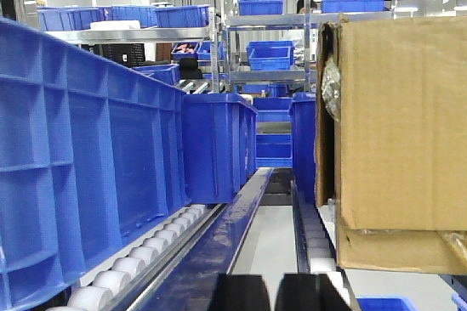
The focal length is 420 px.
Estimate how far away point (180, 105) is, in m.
0.610
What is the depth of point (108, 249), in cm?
35.7
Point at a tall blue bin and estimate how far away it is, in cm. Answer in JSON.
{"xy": [77, 162], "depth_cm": 30.5}
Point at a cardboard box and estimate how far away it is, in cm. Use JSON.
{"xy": [434, 137], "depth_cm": 31.3}
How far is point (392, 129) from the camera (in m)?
0.316
